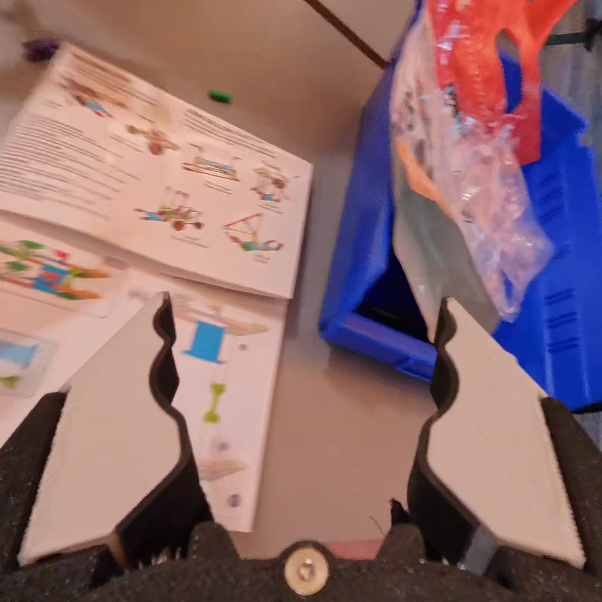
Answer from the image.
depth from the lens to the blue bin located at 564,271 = 32.7 cm.
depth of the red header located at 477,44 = 33.5 cm.
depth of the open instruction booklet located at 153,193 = 26.8 cm.
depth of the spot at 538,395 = 8.4 cm.
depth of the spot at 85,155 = 25.7 cm.
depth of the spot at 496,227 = 30.4 cm.
